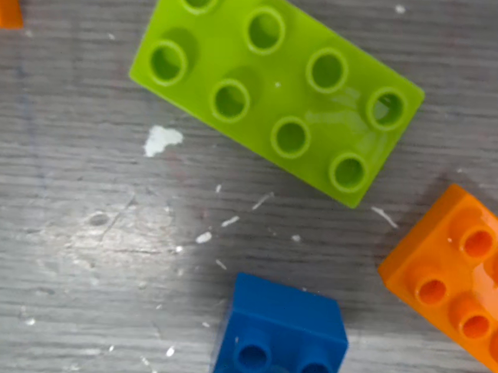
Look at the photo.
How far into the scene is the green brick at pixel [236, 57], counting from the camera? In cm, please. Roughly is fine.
approx. 9 cm

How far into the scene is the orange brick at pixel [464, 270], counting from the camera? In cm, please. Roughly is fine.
approx. 10 cm

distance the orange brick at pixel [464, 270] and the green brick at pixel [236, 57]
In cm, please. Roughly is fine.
approx. 8 cm

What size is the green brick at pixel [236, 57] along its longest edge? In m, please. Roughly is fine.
approx. 0.06 m

